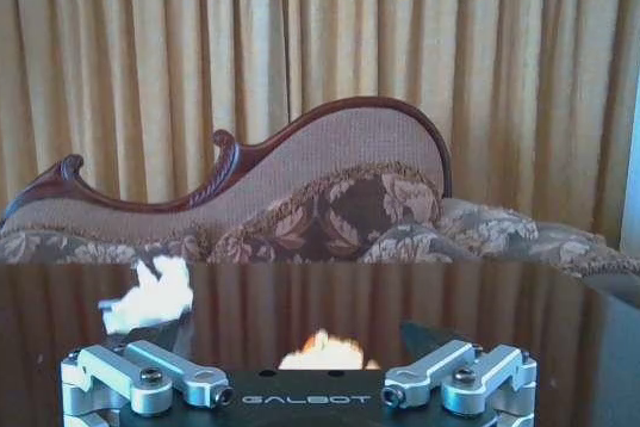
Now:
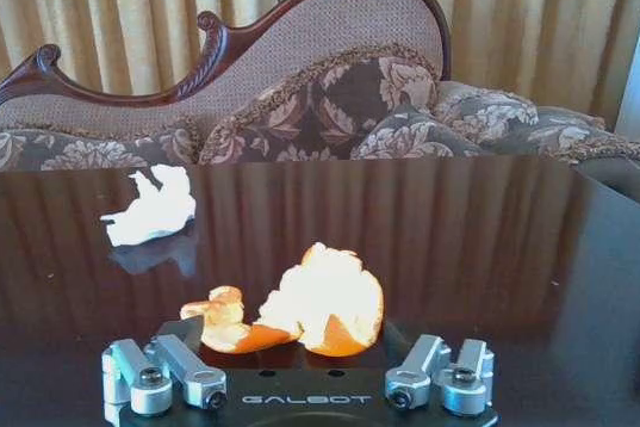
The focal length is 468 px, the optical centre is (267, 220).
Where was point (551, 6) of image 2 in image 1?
[543, 134]
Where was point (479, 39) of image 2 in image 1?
[478, 162]
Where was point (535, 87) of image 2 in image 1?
[536, 207]
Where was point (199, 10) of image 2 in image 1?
[215, 128]
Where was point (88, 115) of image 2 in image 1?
[103, 219]
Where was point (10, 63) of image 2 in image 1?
[37, 171]
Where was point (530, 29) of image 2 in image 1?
[526, 154]
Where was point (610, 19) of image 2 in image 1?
[600, 148]
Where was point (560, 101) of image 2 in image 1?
[560, 219]
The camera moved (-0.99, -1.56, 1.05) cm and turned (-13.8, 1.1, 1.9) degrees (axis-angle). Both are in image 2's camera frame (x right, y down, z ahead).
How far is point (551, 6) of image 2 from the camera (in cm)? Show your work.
Same point in image 1: (543, 134)
Lens distortion: small
With the camera's turn undone = (543, 134) rotated by (13.8, -1.1, -1.9) degrees = (547, 1)
Disparity in y = 1 − 6 = -5 px, too small to triangulate
Estimated depth ≈ 200.0 cm
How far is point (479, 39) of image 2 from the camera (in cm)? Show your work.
Same point in image 1: (478, 162)
Lens distortion: small
With the camera's turn undone = (478, 162) rotated by (13.8, -1.1, -1.9) degrees = (476, 35)
Disparity in y = 35 − 39 = -4 px, too small to triangulate
Estimated depth ≈ 206.2 cm
